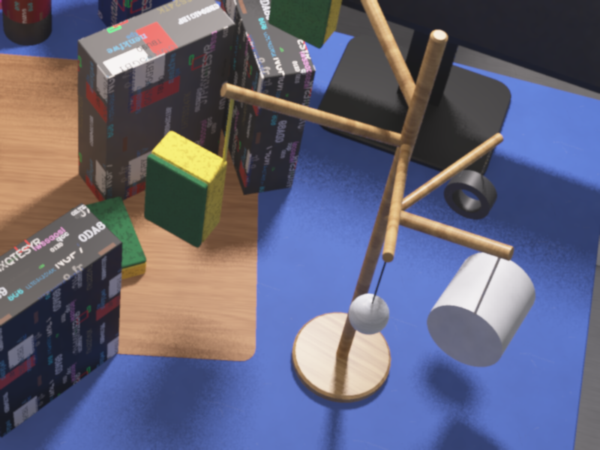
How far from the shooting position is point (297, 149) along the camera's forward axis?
5.112 feet

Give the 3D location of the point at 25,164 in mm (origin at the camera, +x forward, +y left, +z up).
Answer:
(1589, 318, 70)

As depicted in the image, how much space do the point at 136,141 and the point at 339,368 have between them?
331 mm

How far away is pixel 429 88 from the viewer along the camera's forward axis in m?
1.118

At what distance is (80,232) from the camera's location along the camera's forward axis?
50.94 inches

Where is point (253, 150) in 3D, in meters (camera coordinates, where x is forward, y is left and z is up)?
(1.535, 0.052, 0.083)

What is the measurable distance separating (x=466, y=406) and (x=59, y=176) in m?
0.532

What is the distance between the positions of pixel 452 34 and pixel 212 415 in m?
0.523

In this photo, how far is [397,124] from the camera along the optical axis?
5.527 feet

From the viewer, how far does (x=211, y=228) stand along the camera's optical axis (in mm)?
1237

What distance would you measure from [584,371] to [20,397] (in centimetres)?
151.0

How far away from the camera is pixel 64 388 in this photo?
142.1 centimetres

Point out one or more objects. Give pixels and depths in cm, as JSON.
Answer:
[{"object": "sponge", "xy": [184, 189], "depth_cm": 117.8}]

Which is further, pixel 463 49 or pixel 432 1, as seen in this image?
pixel 463 49

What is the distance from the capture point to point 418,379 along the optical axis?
1492 millimetres

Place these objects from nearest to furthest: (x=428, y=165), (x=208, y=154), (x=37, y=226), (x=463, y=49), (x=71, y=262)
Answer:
(x=208, y=154)
(x=71, y=262)
(x=37, y=226)
(x=428, y=165)
(x=463, y=49)

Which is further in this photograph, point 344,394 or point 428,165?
point 428,165

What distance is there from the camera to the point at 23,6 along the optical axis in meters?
1.637
